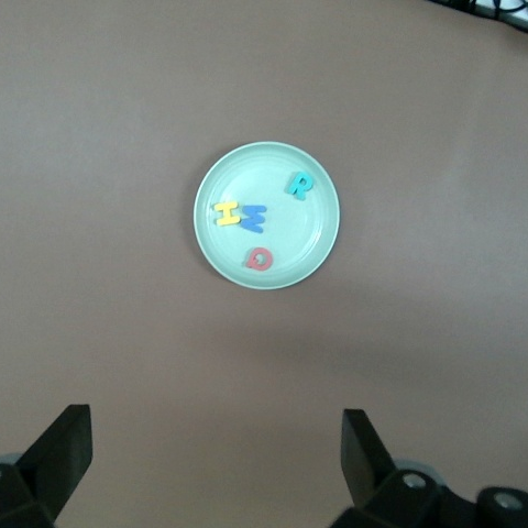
In the real world, how wide is the blue plate seen at (x=266, y=204)?
Answer: 200 mm
What's the z-distance of the blue plate seen at (x=266, y=204) from the camera?
Answer: 599 mm
